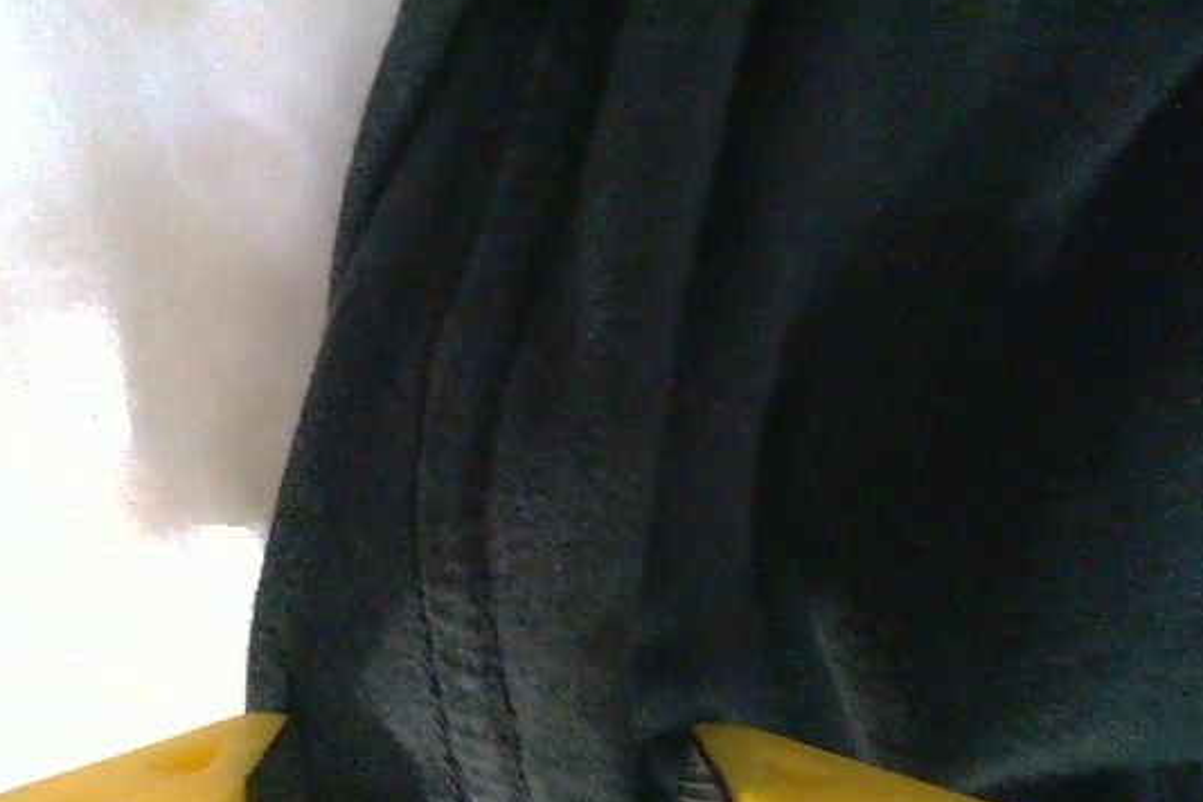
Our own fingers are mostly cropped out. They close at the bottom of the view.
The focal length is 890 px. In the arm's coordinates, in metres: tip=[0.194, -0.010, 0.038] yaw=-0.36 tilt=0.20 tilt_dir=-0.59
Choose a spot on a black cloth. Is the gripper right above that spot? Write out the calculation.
Black cloth: pixel (764, 381)
Spot straight below the gripper: (490, 763)
Gap right in the picture ≈ 0.032 m
Gap up in the picture ≈ 0.036 m
Picture right, in the arm's axes = (cos(yaw), sin(yaw)) = (cos(-0.36), sin(-0.36)) = (0.936, -0.352)
Picture up, in the arm's axes = (-sin(yaw), cos(yaw)) = (0.352, 0.936)
Move = gap right × picture right + gap up × picture up = 0.032 × (0.936, -0.352) + 0.036 × (0.352, 0.936) = (0.043, 0.022) m
New position = tip + move = (0.194, -0.010) + (0.043, 0.022) = (0.237, 0.012) m
Length of the move = √(0.043² + 0.022²) = 0.048 m
Lined up (within 0.02 m)? 0.048 ≥ 0.02, so no
